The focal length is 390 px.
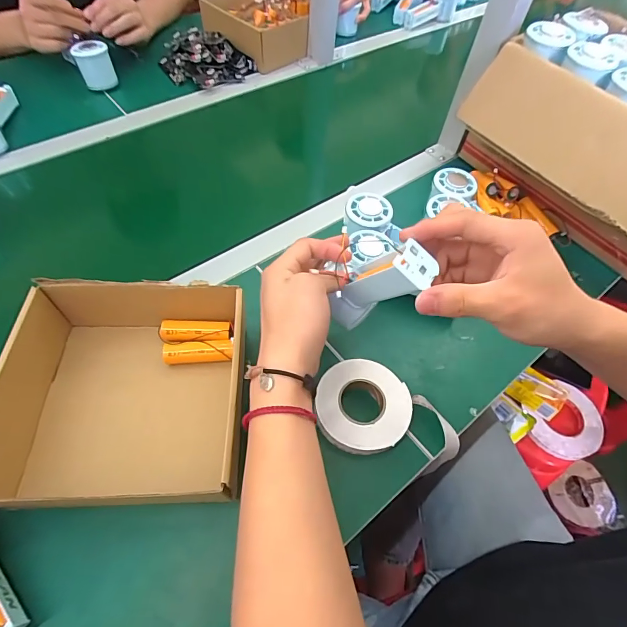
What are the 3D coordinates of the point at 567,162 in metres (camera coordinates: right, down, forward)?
(0.301, -0.178, 0.467)

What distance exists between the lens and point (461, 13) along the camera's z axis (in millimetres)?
988

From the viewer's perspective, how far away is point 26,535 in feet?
1.047

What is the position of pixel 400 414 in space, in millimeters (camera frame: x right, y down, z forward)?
(84, 98, 382)

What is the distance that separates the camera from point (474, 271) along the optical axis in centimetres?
30.9

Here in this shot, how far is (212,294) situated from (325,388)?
14.7cm

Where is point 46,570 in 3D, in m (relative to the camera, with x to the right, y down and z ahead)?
(-0.212, 0.204, 0.313)

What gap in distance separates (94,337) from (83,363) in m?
0.031

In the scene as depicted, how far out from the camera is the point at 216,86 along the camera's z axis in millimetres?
722

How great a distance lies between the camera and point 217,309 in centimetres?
41.6

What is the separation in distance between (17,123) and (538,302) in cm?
79.9

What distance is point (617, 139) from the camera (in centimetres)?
44.5

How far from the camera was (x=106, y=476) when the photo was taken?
1.143 feet

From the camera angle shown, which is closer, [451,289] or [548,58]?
[451,289]

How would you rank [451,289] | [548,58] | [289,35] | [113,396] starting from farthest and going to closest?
[289,35], [548,58], [113,396], [451,289]

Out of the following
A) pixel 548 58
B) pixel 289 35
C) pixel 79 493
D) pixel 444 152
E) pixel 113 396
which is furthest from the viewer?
pixel 289 35

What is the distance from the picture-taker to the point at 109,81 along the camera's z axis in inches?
27.33

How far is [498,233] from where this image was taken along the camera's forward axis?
10.36 inches

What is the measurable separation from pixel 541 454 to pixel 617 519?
24.12 inches

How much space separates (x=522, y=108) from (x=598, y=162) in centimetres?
11.1

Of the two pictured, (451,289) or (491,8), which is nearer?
(451,289)

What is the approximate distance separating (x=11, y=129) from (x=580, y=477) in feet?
4.961

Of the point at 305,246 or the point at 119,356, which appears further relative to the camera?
the point at 119,356
